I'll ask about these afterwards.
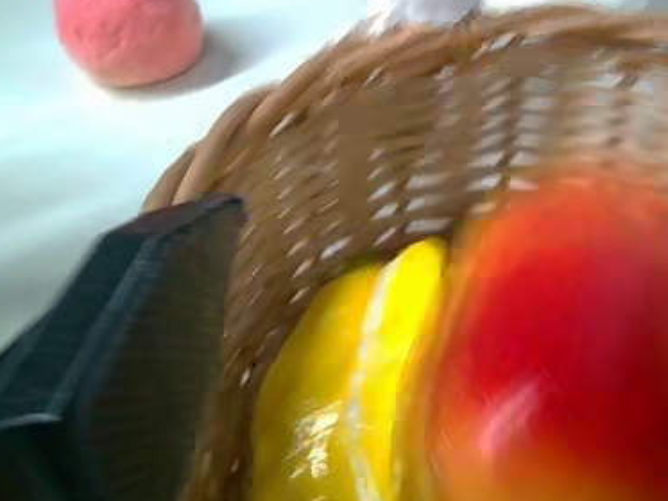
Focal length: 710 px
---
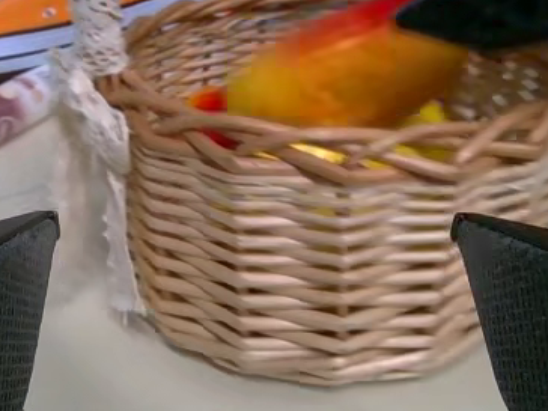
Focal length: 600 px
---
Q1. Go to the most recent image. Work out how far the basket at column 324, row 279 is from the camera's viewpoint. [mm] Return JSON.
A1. {"result_mm": 193}

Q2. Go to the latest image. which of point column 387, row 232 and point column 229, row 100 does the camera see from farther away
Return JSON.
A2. {"result": "point column 229, row 100"}

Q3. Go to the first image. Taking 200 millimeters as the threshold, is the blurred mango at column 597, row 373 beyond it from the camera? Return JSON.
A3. {"result": false}

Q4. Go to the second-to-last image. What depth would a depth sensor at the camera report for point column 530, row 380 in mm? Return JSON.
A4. {"result_mm": 107}

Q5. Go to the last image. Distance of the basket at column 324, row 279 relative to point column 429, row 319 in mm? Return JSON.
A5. {"result_mm": 43}

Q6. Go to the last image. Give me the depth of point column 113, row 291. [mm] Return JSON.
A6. {"result_mm": 224}

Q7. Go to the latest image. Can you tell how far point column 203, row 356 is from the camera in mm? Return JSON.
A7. {"result_mm": 226}

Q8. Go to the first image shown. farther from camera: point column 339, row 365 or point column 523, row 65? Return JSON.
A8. {"result": "point column 523, row 65"}

